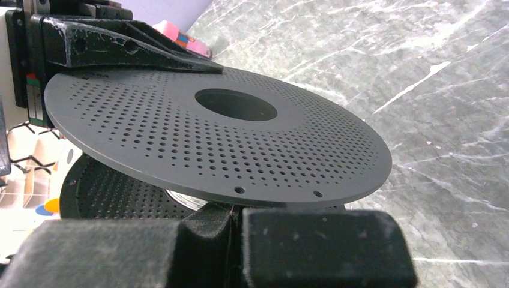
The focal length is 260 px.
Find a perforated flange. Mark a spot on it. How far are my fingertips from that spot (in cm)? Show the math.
Where the fingertips would meet: at (249, 175), depth ≈ 14.9 cm
Perforated flange: at (230, 137), depth ≈ 11.7 cm
Ahead = object depth − fingertip depth = 11.7 − 14.9 = -3.2 cm
Right of the fingertips ≈ -0.7 cm
Down from the fingertips ≈ -2.1 cm
Distance = √(ahead² + right² + down²) = √((-3.2)² + (-0.7)² + (-2.1)²) = 3.9 cm
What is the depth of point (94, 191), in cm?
15.4
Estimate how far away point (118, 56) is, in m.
0.158
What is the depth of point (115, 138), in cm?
9.6
